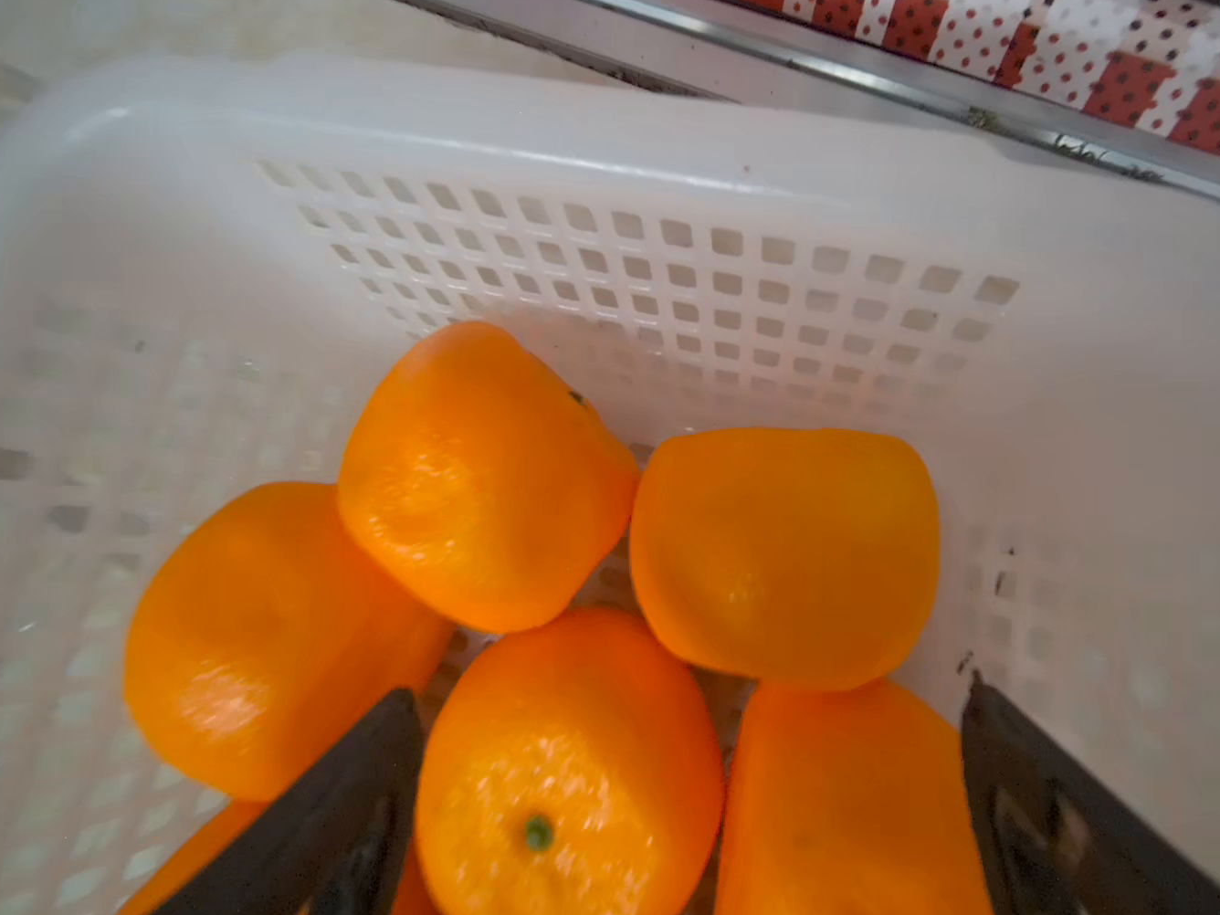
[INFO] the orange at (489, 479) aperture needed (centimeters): 6.3
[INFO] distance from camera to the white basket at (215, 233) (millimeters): 163
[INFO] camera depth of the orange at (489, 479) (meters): 0.132
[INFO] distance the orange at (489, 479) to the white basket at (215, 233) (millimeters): 105
